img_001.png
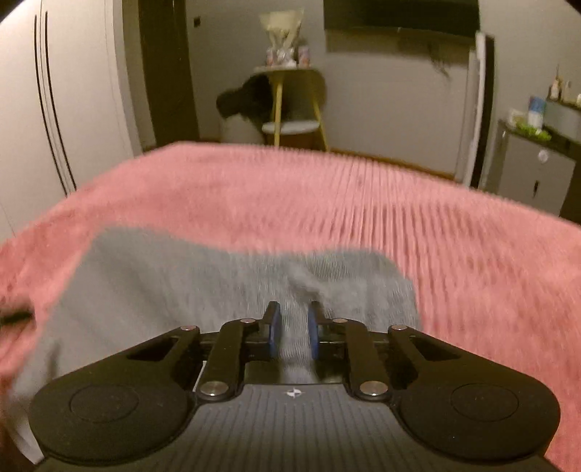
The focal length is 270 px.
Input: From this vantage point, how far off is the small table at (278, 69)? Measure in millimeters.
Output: 1345 millimetres
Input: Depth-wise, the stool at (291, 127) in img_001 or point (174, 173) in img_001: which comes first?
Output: Point (174, 173) in img_001
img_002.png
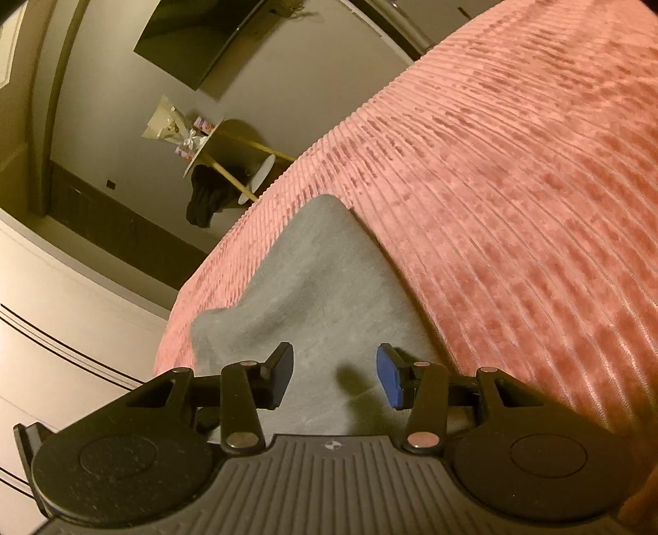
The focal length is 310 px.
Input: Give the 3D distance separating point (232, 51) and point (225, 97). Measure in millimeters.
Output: 328 millimetres
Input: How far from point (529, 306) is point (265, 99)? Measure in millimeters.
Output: 1960 millimetres
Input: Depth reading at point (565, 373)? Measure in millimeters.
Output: 107 millimetres
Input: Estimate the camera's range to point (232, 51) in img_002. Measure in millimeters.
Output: 1361 millimetres
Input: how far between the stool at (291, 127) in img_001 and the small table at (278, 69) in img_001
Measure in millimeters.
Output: 418 millimetres
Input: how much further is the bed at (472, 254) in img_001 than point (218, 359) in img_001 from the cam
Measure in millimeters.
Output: 185 millimetres
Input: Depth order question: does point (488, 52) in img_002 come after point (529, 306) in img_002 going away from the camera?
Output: Yes
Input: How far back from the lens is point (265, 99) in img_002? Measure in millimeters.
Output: 1640 millimetres
